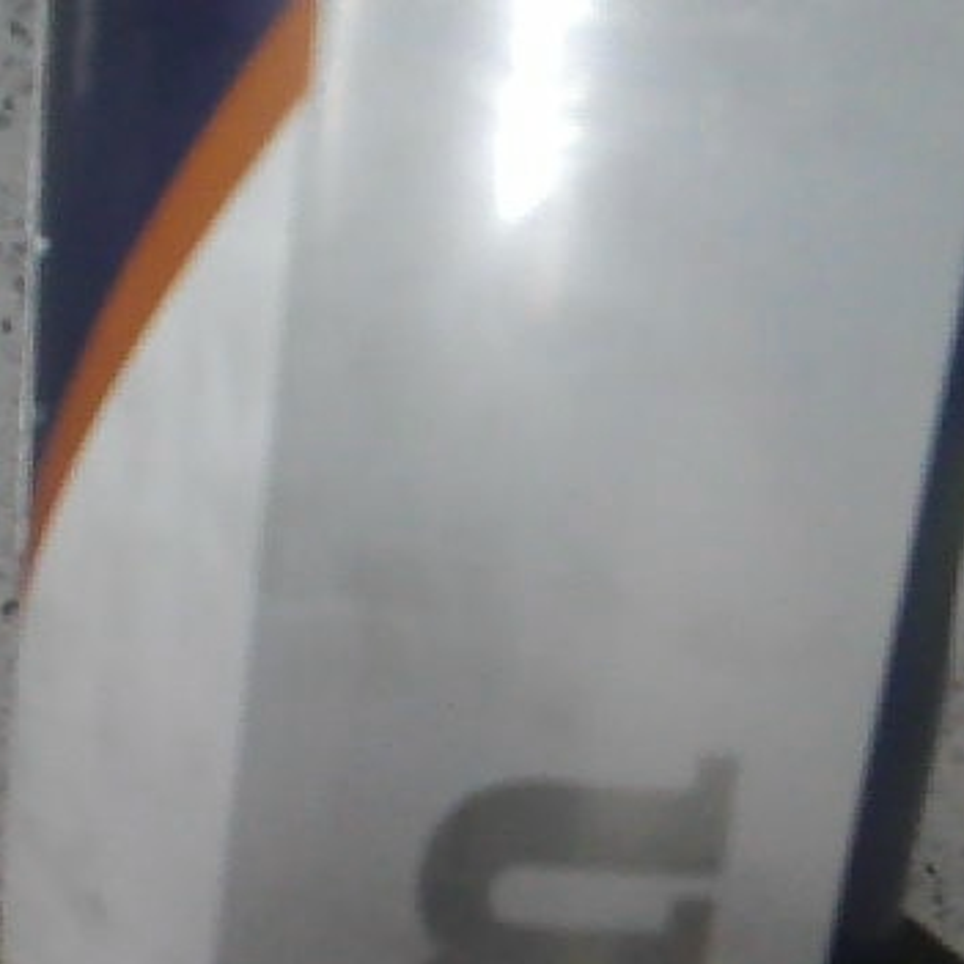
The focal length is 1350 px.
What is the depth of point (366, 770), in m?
0.077
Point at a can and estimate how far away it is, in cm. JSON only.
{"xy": [520, 377], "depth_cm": 7.2}
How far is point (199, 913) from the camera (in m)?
0.081
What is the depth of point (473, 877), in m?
0.078
